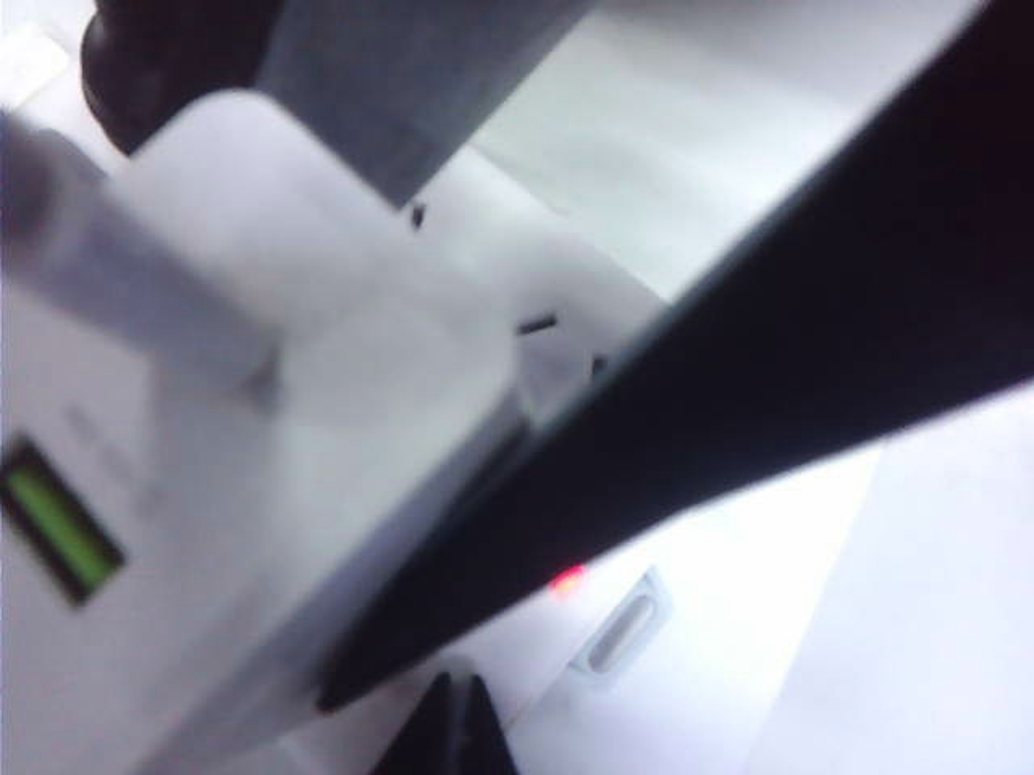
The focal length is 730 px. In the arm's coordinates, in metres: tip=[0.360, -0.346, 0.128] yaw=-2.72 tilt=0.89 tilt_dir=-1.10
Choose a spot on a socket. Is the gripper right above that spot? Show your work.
Socket: pixel (621, 633)
Spot straight below the gripper: (459, 683)
Gap right in the picture ≈ 0.022 m
Gap up in the picture ≈ 0.008 m
Picture right, in the arm's axes = (cos(yaw), sin(yaw)) = (cos(-2.72), sin(-2.72)) = (-0.912, -0.409)
Picture up, in the arm's axes = (-sin(yaw), cos(yaw)) = (0.409, -0.912)
Move = gap right × picture right + gap up × picture up = 0.022 × (-0.912, -0.409) + 0.008 × (0.409, -0.912) = (-0.017, -0.016) m
Target = tip + move = (0.360, -0.346) + (-0.017, -0.016) = (0.343, -0.362) m
Length of the move = √((-0.017)² + (-0.016)²) = 0.023 m
Lined up (within 0.02 m)? 0.023 ≥ 0.02, so no
